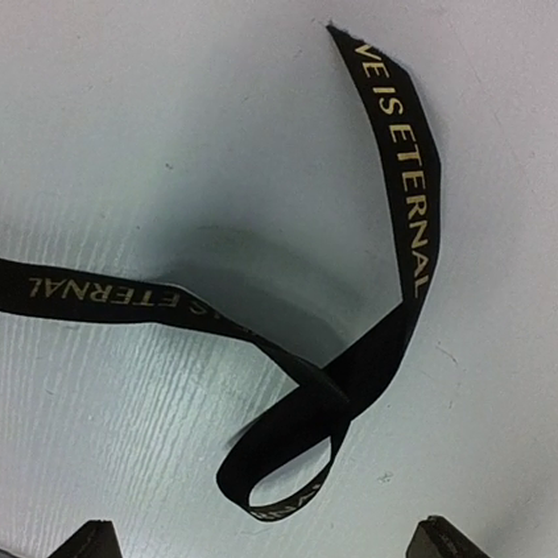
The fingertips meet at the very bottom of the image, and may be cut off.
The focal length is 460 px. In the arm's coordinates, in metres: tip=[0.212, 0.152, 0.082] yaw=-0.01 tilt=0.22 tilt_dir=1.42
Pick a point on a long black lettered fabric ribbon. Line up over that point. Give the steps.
Long black lettered fabric ribbon: pixel (333, 395)
Where the gripper would land: (262, 390)
Offset right in the picture ≈ 0.027 m
Offset up in the picture ≈ 0.001 m
Picture right, in the arm's axes = (cos(yaw), sin(yaw)) = (cos(-0.01), sin(-0.01)) = (1.000, -0.010)
Picture up, in the arm's axes = (-sin(yaw), cos(yaw)) = (0.010, 1.000)
Move = offset right · picture right + offset up · picture up = 0.027 · (1.000, -0.010) + 0.001 · (0.010, 1.000) = (0.027, 0.001) m
New position = tip + move = (0.212, 0.152) + (0.027, 0.001) = (0.239, 0.153) m
Distance to move = √(0.027² + 0.001²) = 0.027 m
Already lined up (within 0.02 m)? 0.027 ≥ 0.02, so no
